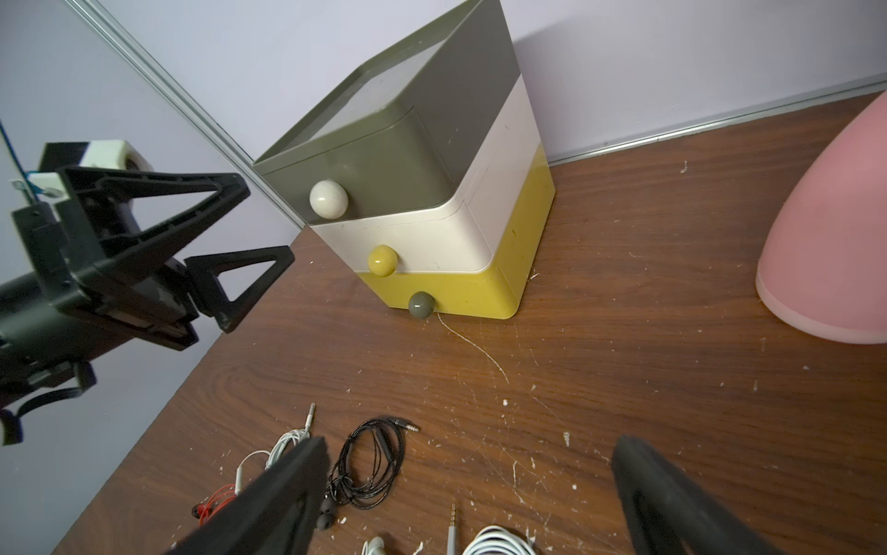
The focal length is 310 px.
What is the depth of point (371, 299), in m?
0.47
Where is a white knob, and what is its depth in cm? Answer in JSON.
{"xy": [328, 197], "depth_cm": 24.4}
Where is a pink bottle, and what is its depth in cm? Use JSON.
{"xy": [820, 284], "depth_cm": 18.4}
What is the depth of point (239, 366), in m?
0.55
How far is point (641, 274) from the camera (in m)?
0.29
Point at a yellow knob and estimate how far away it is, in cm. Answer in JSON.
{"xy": [383, 257], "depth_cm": 29.1}
